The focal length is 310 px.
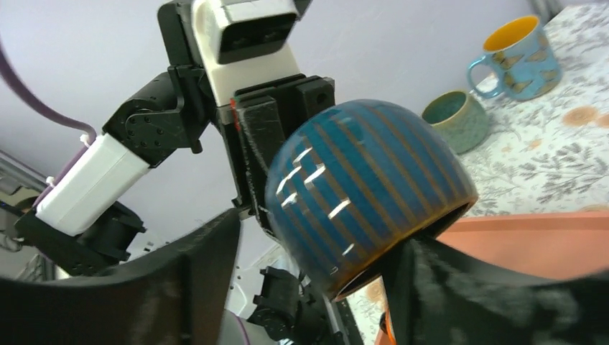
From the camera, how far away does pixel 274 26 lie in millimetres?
165

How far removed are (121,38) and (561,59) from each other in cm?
80.3

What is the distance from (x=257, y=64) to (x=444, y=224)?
0.144 metres

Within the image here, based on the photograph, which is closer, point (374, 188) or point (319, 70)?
point (374, 188)

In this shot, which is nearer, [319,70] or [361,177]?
[361,177]

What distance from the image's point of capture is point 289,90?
0.190m

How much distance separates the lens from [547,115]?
49.6 cm

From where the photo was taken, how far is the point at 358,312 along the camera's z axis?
19.97 inches

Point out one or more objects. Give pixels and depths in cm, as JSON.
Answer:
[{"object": "mug", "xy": [367, 194], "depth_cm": 10.3}, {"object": "teal cup", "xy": [456, 118], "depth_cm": 52.2}]

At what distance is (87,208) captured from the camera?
0.343m

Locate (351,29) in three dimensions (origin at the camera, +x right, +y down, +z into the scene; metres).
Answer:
(0.090, -0.298, 0.631)

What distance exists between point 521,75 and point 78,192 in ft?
2.149

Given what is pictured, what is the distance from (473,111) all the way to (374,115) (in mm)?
490

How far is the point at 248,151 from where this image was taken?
188 mm

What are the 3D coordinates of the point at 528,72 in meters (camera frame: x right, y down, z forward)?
(0.363, -0.169, 0.504)

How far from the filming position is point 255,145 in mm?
178

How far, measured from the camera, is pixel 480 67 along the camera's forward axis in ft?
2.275

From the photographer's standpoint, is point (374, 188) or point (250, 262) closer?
point (374, 188)
